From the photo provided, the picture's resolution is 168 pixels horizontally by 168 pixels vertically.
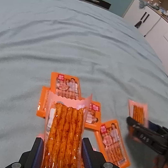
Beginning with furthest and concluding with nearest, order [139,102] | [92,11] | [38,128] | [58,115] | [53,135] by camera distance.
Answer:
[92,11]
[139,102]
[38,128]
[58,115]
[53,135]

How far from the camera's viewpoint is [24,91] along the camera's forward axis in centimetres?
21.6

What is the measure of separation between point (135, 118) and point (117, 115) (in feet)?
0.176

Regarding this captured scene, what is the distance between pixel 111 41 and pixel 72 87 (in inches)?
12.31

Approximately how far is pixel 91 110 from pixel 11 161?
0.561 ft

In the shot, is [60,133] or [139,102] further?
[139,102]

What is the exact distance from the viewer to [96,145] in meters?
0.217

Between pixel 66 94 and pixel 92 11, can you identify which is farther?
pixel 92 11

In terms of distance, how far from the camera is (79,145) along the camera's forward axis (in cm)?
12.1

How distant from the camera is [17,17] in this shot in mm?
356

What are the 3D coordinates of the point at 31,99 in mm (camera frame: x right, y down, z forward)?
(-92, 26, 214)

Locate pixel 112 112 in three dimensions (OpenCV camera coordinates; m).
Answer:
(0.063, 0.061, 0.274)

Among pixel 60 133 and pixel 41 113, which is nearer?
pixel 60 133

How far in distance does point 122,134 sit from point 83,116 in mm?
152

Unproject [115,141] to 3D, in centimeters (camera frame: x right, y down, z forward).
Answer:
(6.8, 11.1, 23.5)

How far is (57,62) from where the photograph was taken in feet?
0.957

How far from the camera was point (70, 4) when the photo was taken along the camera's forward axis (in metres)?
0.601

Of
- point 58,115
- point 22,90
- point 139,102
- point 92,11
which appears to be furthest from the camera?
point 92,11

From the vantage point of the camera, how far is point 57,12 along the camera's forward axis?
1.533ft

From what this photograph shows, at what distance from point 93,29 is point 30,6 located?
0.916 ft

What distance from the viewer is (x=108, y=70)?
0.353 metres

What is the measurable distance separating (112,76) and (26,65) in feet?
0.731

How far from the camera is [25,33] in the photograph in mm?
314
